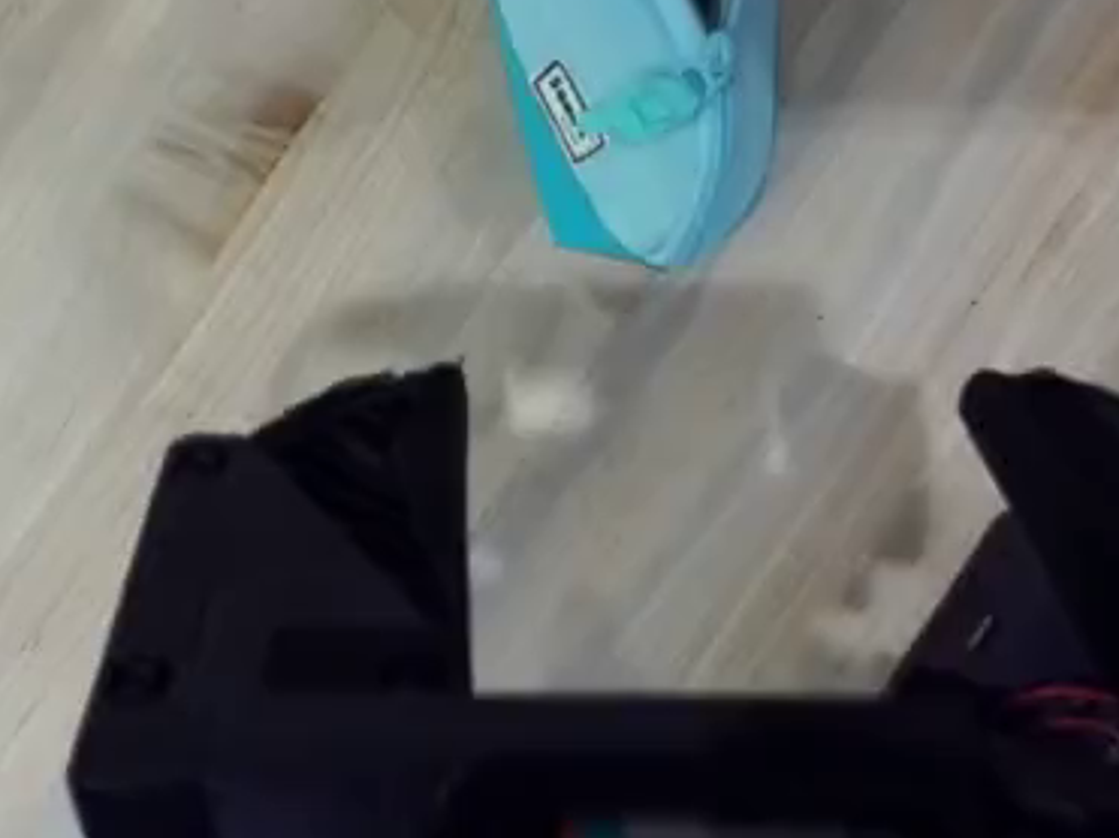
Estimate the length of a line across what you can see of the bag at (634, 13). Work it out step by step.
Real size ≈ 9.3 cm
Endpoints: (496, 13), (776, 13)
Size in pixels = 776 − 496 = 280 px
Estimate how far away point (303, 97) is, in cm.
41.3
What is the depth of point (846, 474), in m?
0.394
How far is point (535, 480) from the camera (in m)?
0.400
